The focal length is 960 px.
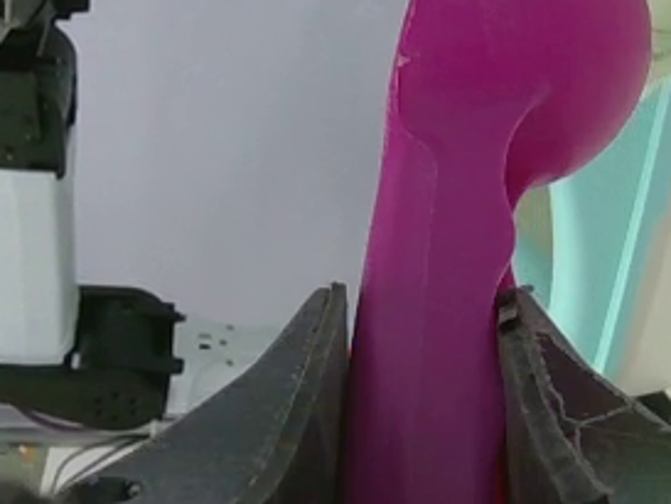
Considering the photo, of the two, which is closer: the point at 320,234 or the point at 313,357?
the point at 313,357

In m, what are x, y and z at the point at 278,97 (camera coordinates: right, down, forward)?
(-0.057, -0.163, 1.008)

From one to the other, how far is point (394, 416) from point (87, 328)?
599 millimetres

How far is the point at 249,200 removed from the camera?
1053 mm

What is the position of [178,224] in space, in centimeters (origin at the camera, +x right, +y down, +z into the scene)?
(-16.6, -3.0, 105.4)

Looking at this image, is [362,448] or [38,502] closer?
[38,502]

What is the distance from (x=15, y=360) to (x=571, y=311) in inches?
14.73

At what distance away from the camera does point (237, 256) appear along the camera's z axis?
108.0cm

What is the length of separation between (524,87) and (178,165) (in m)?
0.89

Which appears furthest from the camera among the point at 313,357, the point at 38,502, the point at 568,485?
the point at 313,357

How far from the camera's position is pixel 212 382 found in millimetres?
716

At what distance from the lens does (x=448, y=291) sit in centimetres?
13.5

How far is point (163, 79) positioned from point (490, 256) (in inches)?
34.89

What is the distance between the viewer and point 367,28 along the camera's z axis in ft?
3.24

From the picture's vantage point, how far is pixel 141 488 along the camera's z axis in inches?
3.06

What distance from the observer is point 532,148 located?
161 millimetres

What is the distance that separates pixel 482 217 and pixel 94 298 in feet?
1.94

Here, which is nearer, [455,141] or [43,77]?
[455,141]

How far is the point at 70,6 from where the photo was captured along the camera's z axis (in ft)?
1.77

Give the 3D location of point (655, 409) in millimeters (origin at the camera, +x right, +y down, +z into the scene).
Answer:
(230, 113, 675)

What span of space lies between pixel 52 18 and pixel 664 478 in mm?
507

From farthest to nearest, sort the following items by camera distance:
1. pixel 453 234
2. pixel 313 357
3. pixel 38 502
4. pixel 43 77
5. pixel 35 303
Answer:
pixel 35 303
pixel 43 77
pixel 453 234
pixel 313 357
pixel 38 502

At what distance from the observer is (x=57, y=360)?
68.2 centimetres
